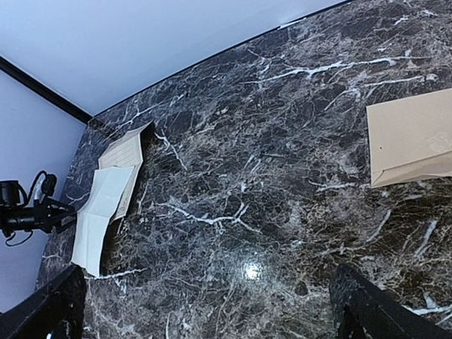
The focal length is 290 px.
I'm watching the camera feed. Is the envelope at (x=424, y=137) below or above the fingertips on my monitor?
above

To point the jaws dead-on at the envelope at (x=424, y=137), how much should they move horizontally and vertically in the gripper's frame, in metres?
right 0.245 meters, down 0.021 meters

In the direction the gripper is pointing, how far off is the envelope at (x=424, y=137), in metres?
around 0.173 meters

